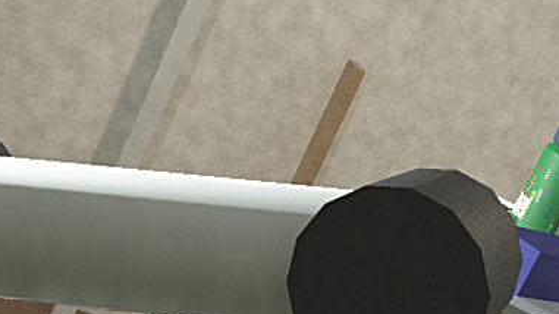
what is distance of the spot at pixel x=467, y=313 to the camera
54.9 centimetres

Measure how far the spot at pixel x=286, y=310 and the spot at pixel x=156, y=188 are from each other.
10.2 centimetres

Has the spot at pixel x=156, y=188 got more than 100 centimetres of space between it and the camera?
No

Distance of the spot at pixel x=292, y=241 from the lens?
59.4 centimetres

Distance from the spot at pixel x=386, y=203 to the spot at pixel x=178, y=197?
12.5 centimetres

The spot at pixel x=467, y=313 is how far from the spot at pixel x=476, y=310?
0.5 centimetres

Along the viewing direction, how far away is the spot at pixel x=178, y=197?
62.0 centimetres

